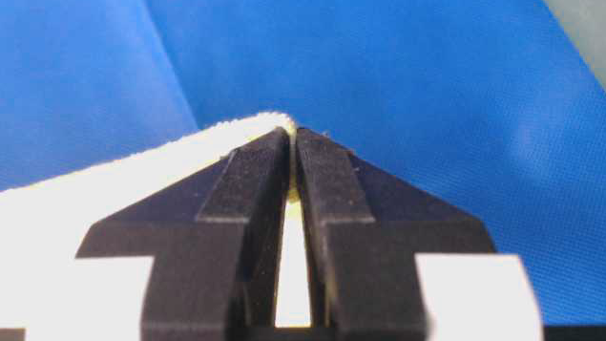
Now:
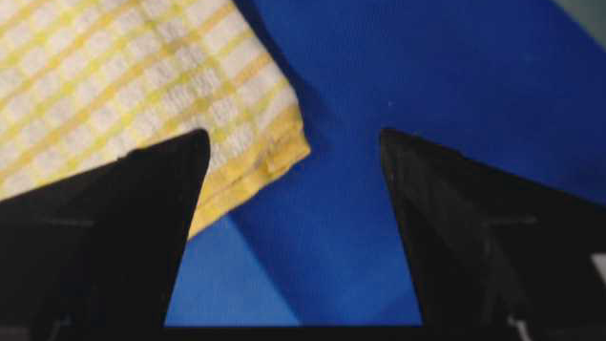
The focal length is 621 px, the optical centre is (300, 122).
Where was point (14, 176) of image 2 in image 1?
out of view
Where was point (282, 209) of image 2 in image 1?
out of view
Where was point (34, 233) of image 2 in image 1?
on the gripper
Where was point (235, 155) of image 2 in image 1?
out of view
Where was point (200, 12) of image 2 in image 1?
hidden
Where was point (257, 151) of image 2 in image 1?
out of view
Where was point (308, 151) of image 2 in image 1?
out of view
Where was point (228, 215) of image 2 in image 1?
out of view
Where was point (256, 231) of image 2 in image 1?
out of view
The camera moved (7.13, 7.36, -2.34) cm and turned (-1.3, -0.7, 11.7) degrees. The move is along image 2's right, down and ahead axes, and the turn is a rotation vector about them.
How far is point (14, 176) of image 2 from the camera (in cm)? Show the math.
Same point in image 1: out of view, so can't triangulate
Estimated depth: about 23.3 cm
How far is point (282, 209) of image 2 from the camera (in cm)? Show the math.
Same point in image 1: out of view, so can't triangulate
Estimated depth: about 22.1 cm
